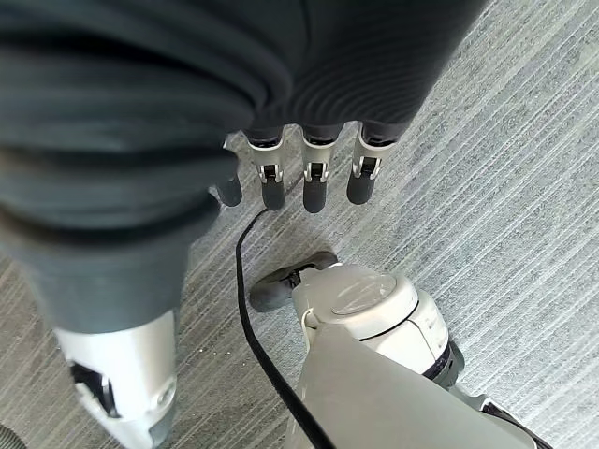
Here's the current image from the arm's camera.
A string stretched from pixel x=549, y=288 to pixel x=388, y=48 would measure 685 millimeters.
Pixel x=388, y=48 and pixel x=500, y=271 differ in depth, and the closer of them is pixel x=388, y=48.
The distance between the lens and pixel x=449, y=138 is 518 millimeters.
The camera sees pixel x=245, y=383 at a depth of 607 millimeters.
